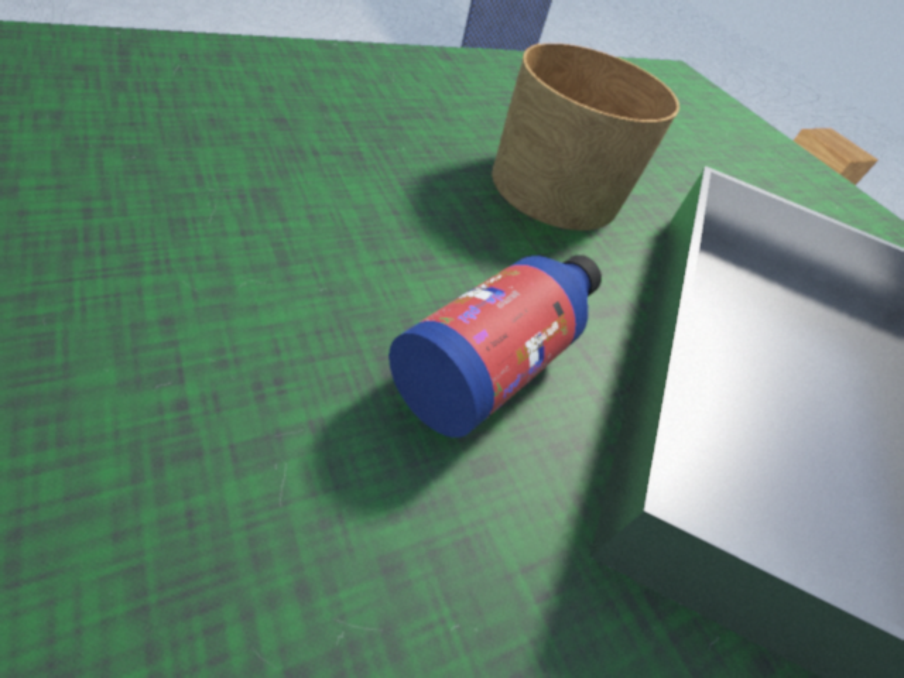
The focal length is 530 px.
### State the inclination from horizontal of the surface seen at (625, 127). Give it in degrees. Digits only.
90

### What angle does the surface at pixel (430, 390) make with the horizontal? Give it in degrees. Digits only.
90

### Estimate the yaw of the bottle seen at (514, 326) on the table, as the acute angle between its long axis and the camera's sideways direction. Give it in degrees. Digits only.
47

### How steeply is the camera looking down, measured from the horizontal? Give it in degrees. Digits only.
47

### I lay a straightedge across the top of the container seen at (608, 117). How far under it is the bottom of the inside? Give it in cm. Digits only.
10

